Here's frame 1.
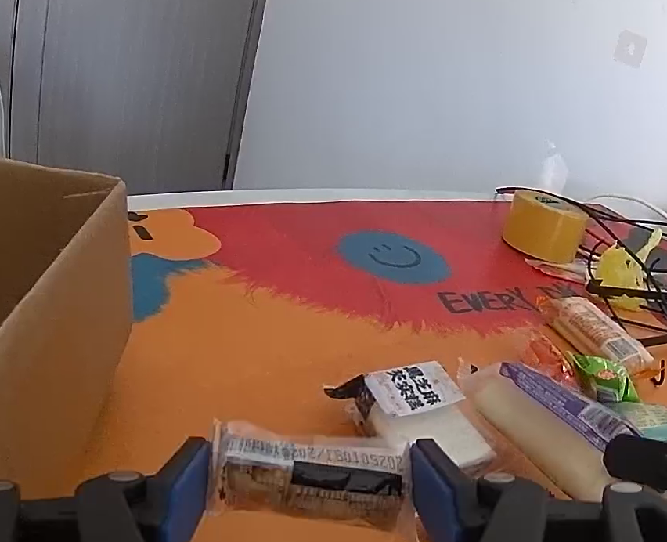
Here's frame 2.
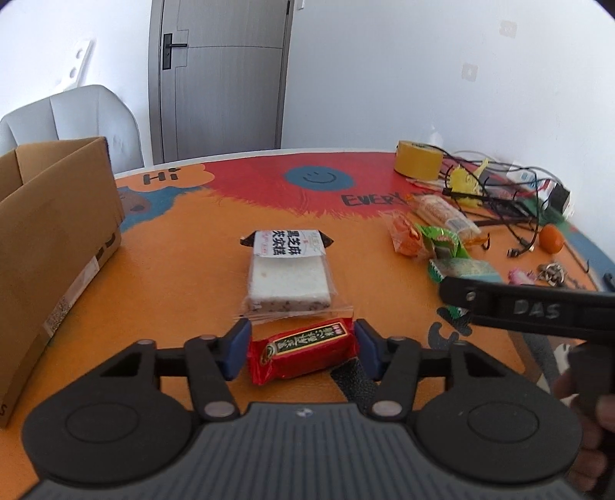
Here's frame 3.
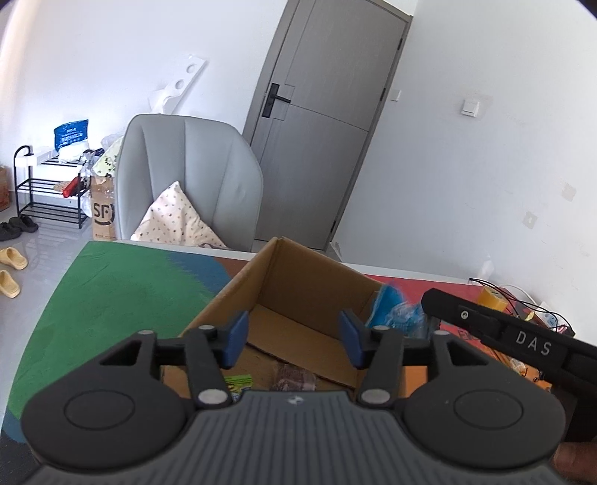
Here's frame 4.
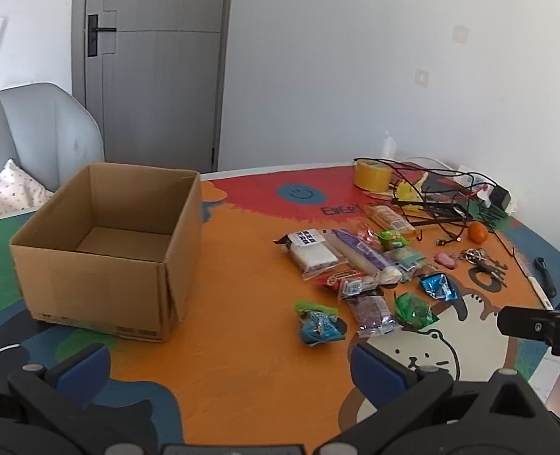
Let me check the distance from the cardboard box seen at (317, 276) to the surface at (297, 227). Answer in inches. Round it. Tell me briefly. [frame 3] Straight line: 72 inches.
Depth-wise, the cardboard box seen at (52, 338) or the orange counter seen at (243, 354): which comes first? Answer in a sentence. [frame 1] That's the cardboard box.
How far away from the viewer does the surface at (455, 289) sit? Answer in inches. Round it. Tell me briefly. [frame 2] 6 inches.
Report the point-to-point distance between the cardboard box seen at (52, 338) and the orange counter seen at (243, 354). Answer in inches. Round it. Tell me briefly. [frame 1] approx 6 inches
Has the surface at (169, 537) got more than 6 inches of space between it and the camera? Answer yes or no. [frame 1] No
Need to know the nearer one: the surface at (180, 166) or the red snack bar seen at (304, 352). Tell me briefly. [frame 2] the red snack bar seen at (304, 352)
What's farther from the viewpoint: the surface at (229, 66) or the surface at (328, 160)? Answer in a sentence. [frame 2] The more distant is the surface at (229, 66).
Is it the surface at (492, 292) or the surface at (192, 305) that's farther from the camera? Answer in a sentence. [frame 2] My answer is the surface at (192, 305).
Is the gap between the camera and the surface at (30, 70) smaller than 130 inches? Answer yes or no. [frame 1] Yes
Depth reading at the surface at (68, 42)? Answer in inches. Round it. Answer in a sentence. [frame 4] The depth is 58 inches.
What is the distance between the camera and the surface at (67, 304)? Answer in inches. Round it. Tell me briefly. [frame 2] Estimated at 6 inches.
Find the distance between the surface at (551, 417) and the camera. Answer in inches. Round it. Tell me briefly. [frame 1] About 10 inches from the camera.
